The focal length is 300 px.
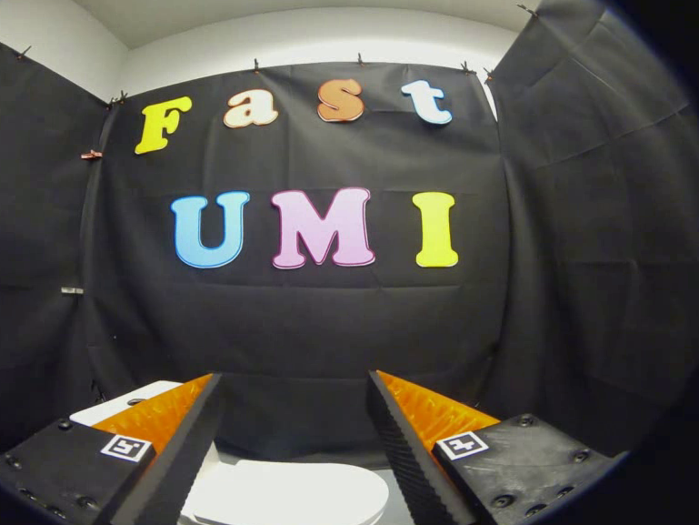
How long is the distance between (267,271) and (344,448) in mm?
840

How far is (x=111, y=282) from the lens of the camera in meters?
0.97

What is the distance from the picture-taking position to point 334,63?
1.20m

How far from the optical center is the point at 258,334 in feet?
3.15

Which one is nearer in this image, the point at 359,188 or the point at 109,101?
the point at 359,188

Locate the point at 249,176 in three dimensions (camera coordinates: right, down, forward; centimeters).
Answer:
(-38.0, -38.6, 106.4)

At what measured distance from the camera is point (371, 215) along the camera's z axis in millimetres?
1033

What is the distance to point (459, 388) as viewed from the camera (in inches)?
38.08

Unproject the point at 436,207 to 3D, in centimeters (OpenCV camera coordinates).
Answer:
(32.3, -22.2, 104.1)

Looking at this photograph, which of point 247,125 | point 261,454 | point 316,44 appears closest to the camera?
point 261,454

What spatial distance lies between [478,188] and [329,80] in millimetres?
884

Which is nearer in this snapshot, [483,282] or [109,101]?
[483,282]

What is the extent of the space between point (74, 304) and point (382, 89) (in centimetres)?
179.3

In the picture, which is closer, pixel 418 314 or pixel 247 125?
pixel 418 314

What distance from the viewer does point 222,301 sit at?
969 millimetres

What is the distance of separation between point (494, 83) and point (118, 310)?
212.9 centimetres

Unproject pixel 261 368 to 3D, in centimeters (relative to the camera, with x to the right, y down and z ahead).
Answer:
(-29.4, 43.2, 95.0)

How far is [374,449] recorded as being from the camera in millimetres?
945

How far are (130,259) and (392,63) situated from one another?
165.0 centimetres

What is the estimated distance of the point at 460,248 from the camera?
1.02 metres

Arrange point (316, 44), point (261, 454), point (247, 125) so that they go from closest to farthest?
point (261, 454), point (247, 125), point (316, 44)

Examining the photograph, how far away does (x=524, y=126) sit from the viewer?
0.95m

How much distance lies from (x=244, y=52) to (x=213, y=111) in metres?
0.64
